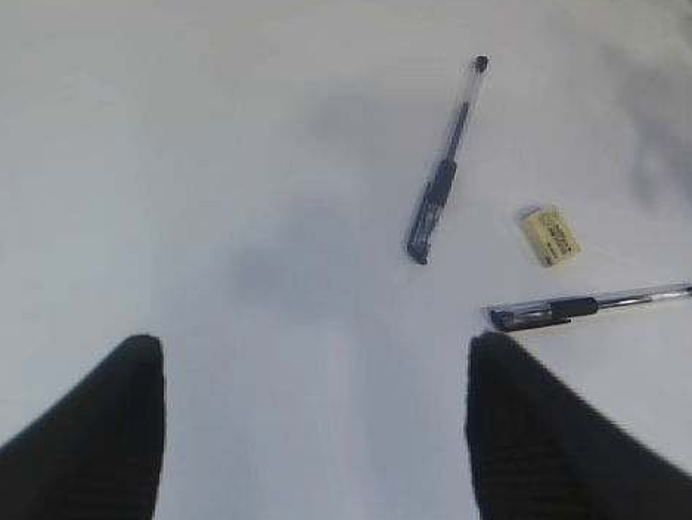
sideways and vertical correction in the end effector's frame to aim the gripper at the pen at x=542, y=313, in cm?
The alignment correction needed for the pen at x=542, y=313 in the end effector's frame is 13.1 cm to the right and 14.0 cm down.
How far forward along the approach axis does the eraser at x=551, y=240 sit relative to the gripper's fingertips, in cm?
Roughly 29.1 cm.
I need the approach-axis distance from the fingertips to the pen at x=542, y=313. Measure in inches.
It's 10.3 in.
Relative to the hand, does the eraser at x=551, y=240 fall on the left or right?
Right for the eraser at x=551, y=240.
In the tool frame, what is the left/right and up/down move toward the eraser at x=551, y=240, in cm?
You'd move 14.1 cm to the right and 10.7 cm down.
